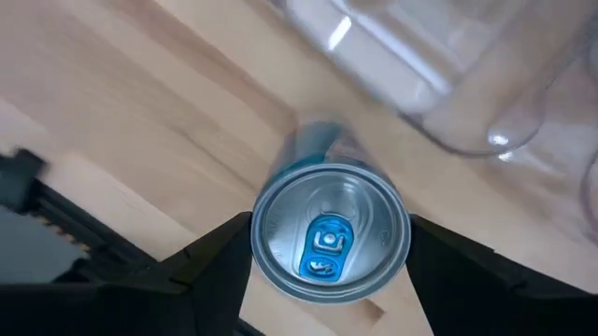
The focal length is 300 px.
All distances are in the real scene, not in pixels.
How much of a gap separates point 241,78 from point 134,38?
3.50 inches

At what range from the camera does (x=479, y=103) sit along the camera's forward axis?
0.227m

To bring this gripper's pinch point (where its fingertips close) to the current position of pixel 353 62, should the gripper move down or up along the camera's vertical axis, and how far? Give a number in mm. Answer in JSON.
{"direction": "up", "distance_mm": 100}

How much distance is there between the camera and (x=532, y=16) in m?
0.212

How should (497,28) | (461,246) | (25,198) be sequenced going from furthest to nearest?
(25,198)
(497,28)
(461,246)

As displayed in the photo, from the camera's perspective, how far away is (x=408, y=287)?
0.869ft

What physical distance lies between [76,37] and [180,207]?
157 millimetres

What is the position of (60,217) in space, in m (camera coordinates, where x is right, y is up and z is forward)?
(-0.217, -0.042, 0.270)

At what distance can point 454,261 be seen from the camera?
0.242 ft

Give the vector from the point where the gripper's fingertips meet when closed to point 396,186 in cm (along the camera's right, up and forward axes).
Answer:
(6.7, 0.5, 13.6)

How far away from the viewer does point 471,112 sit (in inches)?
9.01

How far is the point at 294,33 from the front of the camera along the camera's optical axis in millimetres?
224

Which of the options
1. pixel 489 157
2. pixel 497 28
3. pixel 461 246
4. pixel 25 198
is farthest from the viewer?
pixel 25 198

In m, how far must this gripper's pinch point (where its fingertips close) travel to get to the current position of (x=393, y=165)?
0.149

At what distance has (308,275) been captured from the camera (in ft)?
0.331

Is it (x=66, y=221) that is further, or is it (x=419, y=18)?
(x=66, y=221)

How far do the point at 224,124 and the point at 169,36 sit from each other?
0.078 meters

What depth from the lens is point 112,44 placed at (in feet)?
0.767

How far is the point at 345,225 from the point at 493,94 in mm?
197

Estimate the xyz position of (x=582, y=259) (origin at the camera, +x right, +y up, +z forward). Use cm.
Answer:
(23.4, -7.4, 24.9)

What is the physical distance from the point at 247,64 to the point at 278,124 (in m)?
0.051

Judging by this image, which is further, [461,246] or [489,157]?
[489,157]

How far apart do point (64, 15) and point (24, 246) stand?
0.690 ft

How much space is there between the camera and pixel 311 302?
0.105m

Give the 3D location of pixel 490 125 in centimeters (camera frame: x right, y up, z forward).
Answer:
(14.5, 3.4, 23.0)

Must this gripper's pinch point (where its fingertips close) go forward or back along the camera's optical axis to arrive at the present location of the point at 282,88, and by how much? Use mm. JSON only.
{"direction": "forward", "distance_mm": 124}

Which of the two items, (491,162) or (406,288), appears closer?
(491,162)
